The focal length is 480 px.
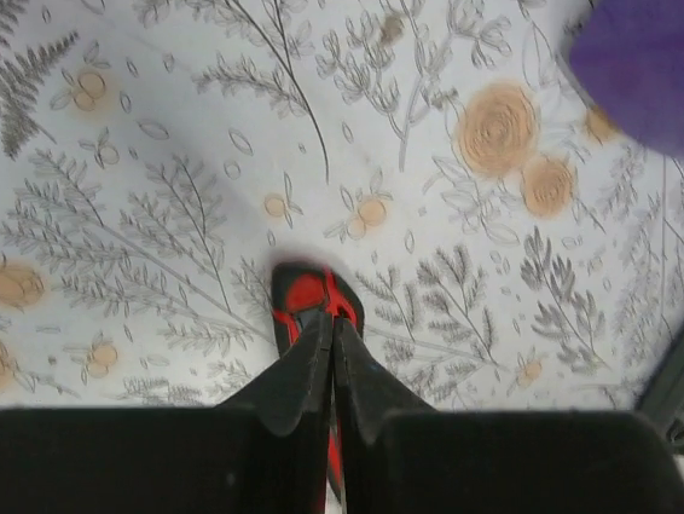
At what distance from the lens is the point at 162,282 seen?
197 mm

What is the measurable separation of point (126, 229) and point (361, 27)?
0.395 feet

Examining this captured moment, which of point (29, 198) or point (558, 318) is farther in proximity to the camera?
point (558, 318)

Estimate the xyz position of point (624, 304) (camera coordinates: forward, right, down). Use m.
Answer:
(0.266, 0.159, 0.027)

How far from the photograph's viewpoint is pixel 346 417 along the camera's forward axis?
72 mm

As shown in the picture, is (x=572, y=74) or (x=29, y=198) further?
(x=572, y=74)

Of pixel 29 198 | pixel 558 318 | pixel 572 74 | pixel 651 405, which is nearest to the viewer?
pixel 29 198

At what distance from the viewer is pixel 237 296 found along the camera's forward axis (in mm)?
207

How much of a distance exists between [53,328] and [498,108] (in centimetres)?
21.0

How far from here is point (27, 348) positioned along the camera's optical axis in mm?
192

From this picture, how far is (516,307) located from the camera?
9.74 inches

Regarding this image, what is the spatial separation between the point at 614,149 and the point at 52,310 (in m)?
0.263

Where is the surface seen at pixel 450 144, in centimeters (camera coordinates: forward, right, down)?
(20.7, 4.7, -4.9)

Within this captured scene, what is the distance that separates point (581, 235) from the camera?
0.242 metres

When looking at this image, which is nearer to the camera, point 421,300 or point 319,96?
point 319,96

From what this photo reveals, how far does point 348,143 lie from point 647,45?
0.372ft

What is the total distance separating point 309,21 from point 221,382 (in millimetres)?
159

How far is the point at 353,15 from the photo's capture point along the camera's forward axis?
0.180 m

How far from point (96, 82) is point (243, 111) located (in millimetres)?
52

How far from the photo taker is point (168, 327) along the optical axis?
8.03 inches

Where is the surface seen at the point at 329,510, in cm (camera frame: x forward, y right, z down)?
(11.2, -0.3, 6.1)

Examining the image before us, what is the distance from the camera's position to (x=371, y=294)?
0.223 m

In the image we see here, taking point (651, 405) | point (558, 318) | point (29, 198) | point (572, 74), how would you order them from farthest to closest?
point (651, 405), point (558, 318), point (572, 74), point (29, 198)
